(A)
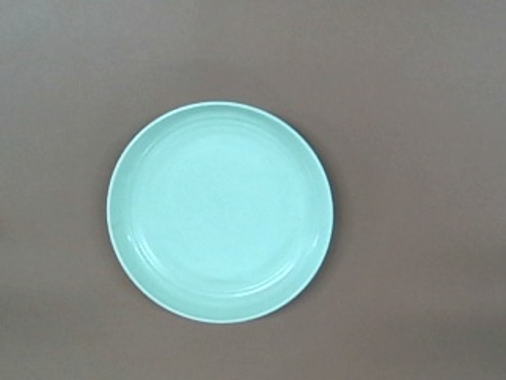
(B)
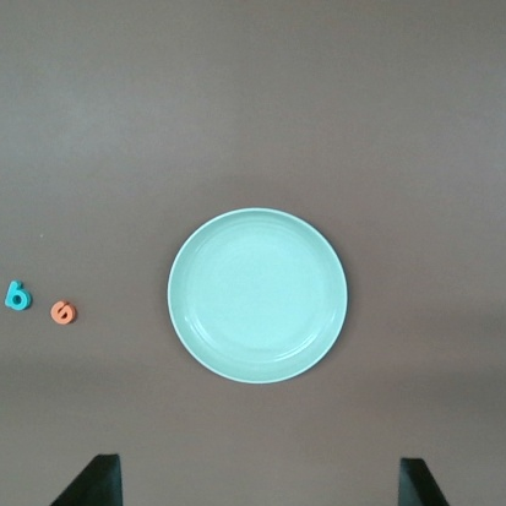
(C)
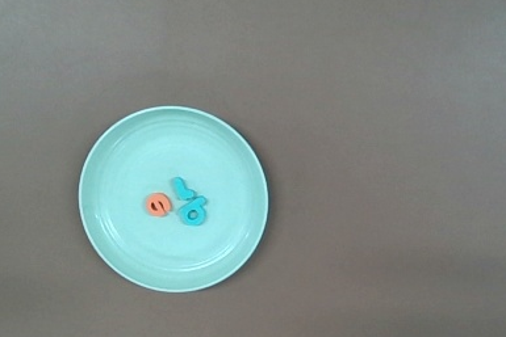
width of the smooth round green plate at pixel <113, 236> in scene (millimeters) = 199
